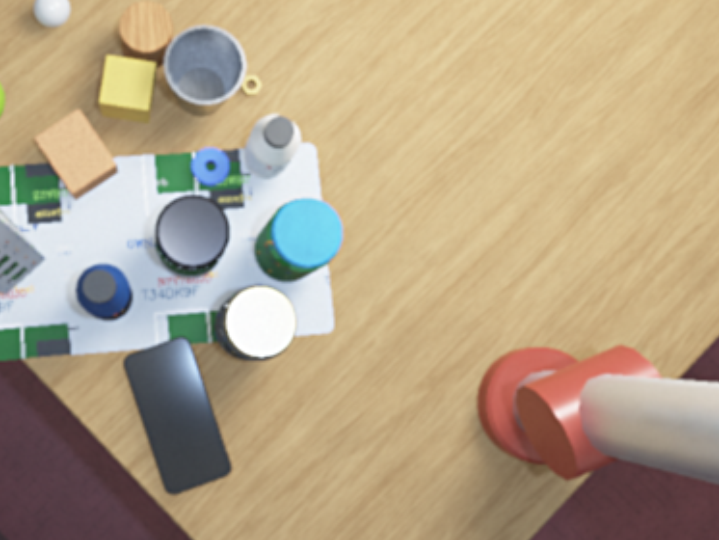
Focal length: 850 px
**What's the depth of the cylinder at x=145, y=31 in this frame in meters? Tell me briefly.**
About 0.867 meters.

**Which object lies further away from the lens, the spot at x=116, y=537 or the spot at x=266, y=137? Answer in a sentence.**
The spot at x=116, y=537 is further away.

**Estimate the distance between the camera and the gear at x=216, y=161. (in meters) Answer in a sentence.**
It's 0.917 meters away.

**Check whether the distance from the camera to the spot at x=14, y=373 is below 3 meters.**
Yes.

**distance from the gear at x=216, y=161 to the spot at x=97, y=174 in meters? Tell me briefly.**
approx 0.133 meters

**What's the camera's distance to the spot at x=33, y=20 in meters? Answer in a sentence.**
It's about 0.899 meters away.

**Find the real distance, not the image one, between the spot at x=536, y=419 and the cylinder at x=145, y=31. (in meters) Tell me briefly.**
Looks like 0.548 meters.

**So how far away from us is the spot at x=191, y=251 in this picture in meters? Tell me briefly.**
About 0.805 meters.

